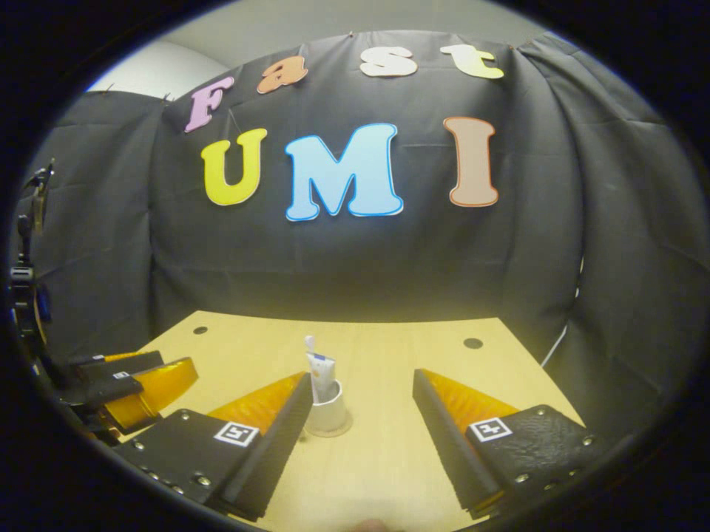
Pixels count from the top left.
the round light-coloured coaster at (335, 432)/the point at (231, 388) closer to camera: The round light-coloured coaster at (335, 432)
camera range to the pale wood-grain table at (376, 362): 51.2 centimetres
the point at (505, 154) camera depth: 51.0 centimetres
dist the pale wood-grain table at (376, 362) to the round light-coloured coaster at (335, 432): 23.5 centimetres
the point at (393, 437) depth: 28.8 centimetres
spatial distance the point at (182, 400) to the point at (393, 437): 43.1 centimetres
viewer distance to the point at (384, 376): 45.8 centimetres
